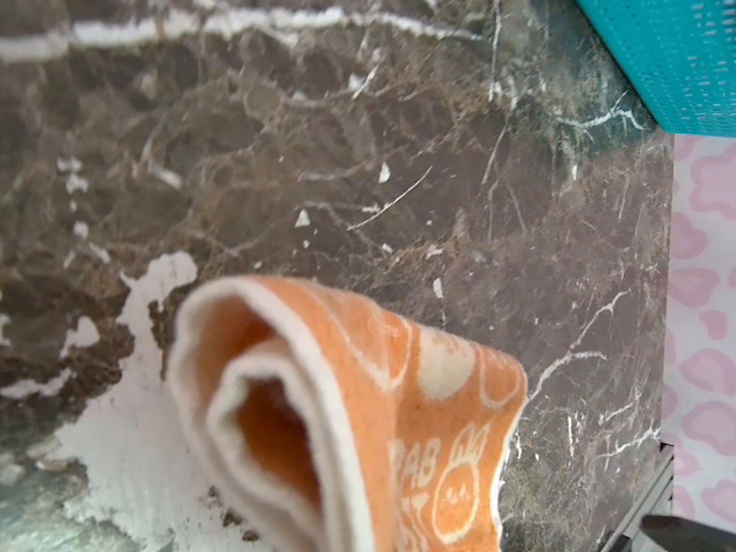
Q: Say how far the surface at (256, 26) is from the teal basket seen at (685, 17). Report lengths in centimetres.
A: approx 31 cm
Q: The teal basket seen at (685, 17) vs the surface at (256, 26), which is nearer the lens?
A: The surface at (256, 26) is closest.
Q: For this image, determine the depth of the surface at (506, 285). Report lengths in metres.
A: The depth is 0.30 m.
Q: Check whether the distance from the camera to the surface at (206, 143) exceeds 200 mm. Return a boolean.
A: false
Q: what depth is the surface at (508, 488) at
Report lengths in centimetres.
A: The depth is 31 cm.
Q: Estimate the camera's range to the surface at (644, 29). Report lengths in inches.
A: Estimated at 13 in.
